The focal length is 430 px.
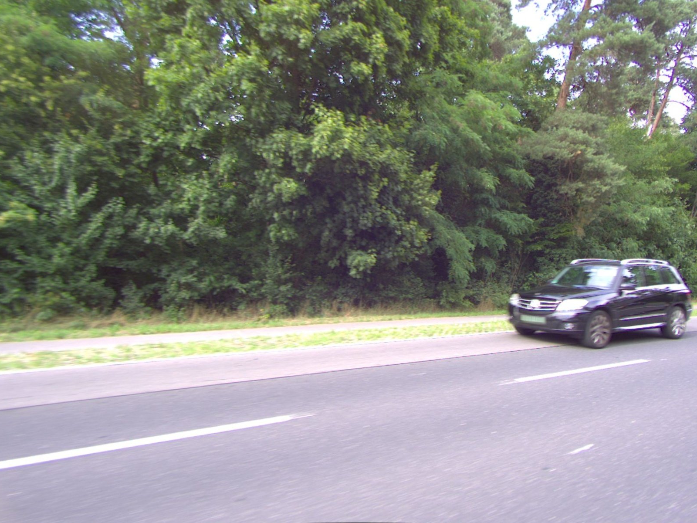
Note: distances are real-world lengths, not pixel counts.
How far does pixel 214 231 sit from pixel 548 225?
15534 mm

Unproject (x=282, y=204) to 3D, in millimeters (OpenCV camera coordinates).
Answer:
(-1906, -1585, 12548)

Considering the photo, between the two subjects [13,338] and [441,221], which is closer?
[13,338]

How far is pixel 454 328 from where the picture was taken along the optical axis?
31.9 ft

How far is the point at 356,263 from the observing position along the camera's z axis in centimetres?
1272

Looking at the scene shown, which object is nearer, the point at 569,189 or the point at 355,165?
the point at 355,165

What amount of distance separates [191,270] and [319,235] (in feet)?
15.5

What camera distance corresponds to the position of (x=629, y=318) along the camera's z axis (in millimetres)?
8424

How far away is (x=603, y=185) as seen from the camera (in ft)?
56.9

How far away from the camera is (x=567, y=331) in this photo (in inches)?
371

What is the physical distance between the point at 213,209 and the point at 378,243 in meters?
5.16

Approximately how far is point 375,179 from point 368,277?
4.81 meters

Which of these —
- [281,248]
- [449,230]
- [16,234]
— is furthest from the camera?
[449,230]

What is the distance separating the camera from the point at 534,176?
67.2ft

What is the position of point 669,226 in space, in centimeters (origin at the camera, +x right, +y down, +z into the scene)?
(1810, -188, 2368)

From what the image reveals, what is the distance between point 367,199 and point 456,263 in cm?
517

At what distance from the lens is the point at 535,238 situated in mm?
20358

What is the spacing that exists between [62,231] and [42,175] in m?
1.41

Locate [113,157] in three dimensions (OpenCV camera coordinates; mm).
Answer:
(-6306, -2689, 11755)

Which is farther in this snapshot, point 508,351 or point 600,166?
point 600,166

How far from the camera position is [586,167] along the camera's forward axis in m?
17.2

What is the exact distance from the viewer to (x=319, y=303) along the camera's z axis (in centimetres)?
1442

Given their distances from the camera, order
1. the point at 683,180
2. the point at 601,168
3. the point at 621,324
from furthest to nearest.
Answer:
the point at 683,180
the point at 601,168
the point at 621,324
